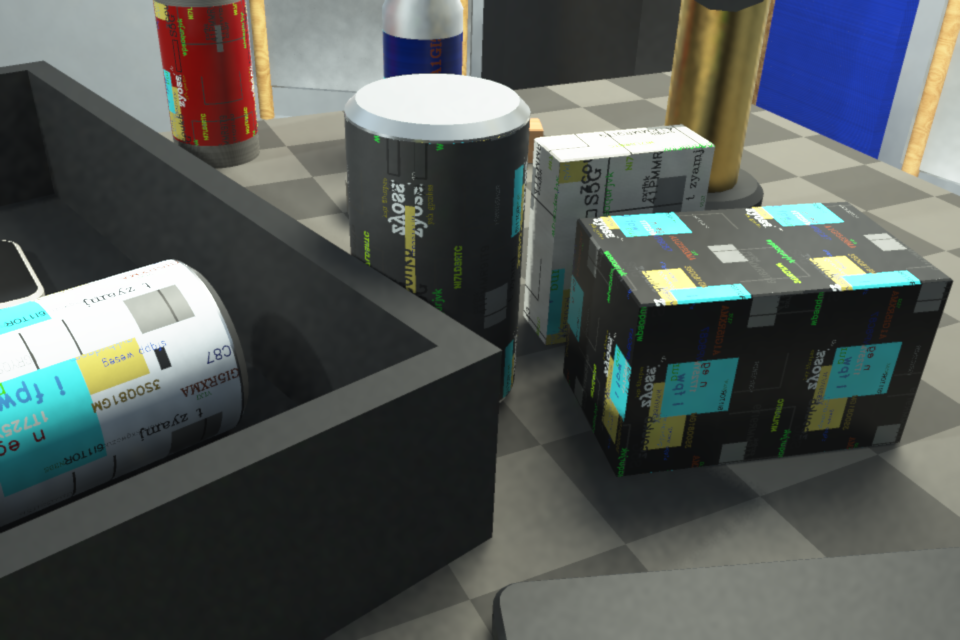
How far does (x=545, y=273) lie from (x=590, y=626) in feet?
0.575

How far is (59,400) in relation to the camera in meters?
0.282

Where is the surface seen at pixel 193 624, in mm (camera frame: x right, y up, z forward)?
(-73, -77, 236)

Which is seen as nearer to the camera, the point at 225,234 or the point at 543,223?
the point at 225,234

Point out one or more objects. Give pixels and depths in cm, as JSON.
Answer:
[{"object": "box", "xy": [746, 333], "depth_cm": 31.8}]

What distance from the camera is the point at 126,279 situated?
0.316m

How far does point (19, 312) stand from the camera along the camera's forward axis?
296 millimetres

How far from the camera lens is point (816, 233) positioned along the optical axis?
0.354 m

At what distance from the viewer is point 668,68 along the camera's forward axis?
4.869 ft

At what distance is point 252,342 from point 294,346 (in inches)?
1.50

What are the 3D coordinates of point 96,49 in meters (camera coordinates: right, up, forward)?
(-1.177, 0.830, 2.843)

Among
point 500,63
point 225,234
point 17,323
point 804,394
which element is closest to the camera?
point 17,323

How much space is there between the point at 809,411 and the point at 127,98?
2.940 metres

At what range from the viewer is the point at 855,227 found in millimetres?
360

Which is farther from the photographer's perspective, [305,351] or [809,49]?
[809,49]

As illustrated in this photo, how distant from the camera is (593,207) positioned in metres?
0.388

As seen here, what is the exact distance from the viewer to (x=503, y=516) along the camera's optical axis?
12.65 inches

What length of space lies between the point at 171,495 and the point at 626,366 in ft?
0.532
